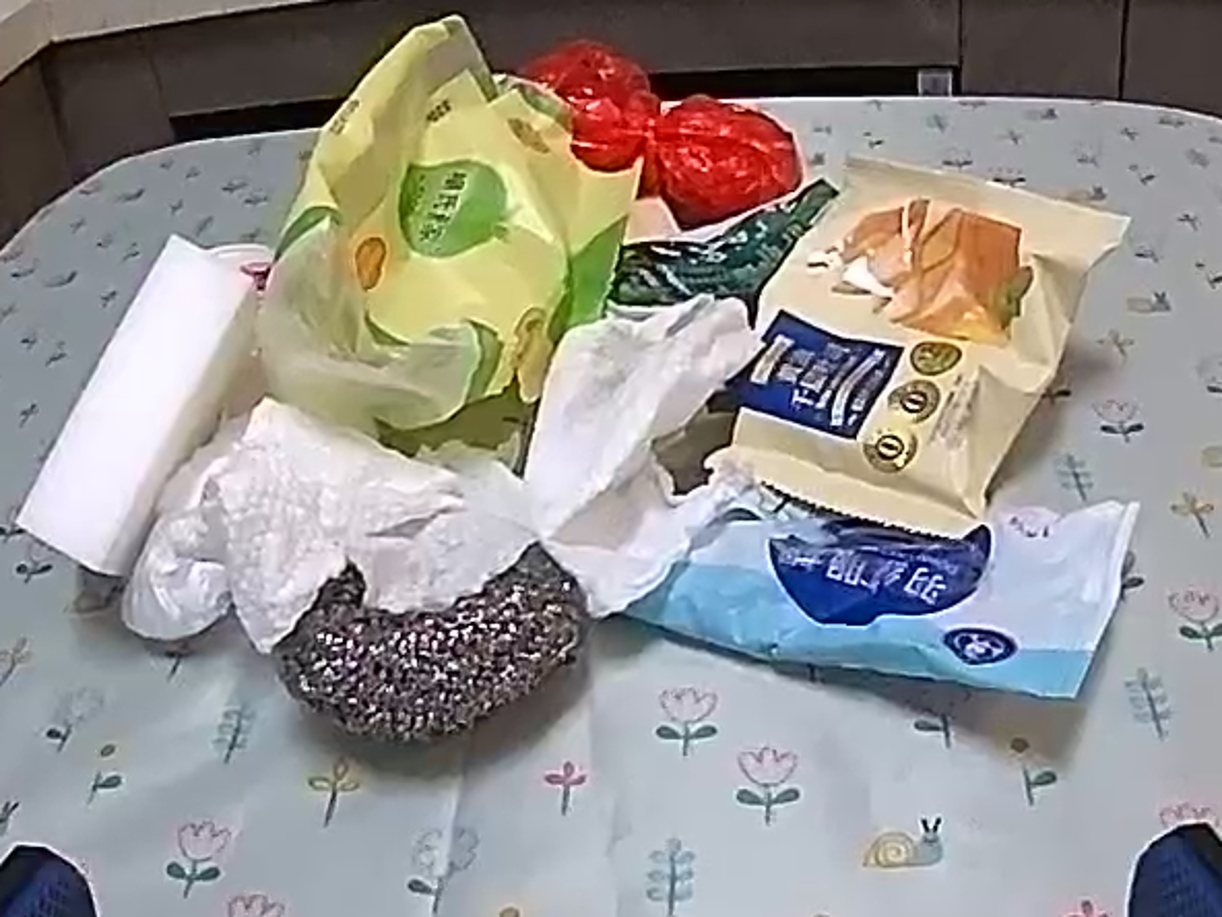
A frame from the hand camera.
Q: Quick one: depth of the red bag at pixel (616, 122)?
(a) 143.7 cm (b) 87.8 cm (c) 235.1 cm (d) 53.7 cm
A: (d)
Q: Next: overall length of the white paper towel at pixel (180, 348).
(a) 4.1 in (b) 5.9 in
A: (a)
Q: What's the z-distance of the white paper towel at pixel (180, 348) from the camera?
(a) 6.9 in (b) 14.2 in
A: (b)
